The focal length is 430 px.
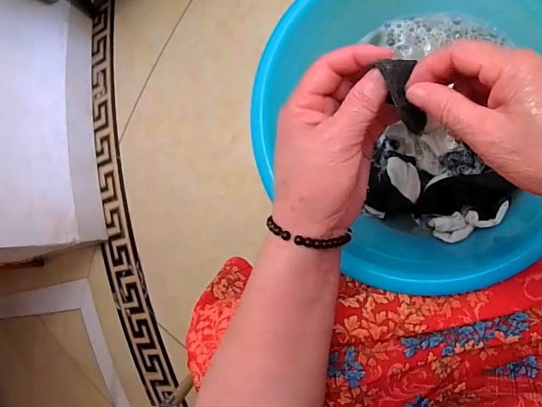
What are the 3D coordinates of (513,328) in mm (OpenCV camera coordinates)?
(231, 134, 364)

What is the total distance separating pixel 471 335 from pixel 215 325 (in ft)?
0.827

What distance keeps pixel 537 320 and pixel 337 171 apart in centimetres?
27.1

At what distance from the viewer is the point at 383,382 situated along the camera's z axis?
39.1 cm

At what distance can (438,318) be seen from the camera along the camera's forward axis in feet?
1.228

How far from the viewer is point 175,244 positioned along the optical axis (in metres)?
0.939

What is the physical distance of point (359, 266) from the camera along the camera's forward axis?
1.384ft

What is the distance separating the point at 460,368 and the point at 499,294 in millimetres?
118

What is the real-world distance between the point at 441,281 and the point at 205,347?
0.228m

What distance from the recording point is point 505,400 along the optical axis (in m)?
0.296

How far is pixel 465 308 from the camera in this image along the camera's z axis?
0.373m

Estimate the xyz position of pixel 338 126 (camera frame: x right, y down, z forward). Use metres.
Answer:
(0.039, -0.044, 0.241)

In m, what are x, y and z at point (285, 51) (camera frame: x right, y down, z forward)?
(0.010, -0.165, 0.453)

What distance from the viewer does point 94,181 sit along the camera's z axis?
39.46 inches

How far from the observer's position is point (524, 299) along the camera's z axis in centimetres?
33.7

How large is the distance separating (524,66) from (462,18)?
0.326 m

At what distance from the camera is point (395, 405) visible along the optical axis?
0.383 meters
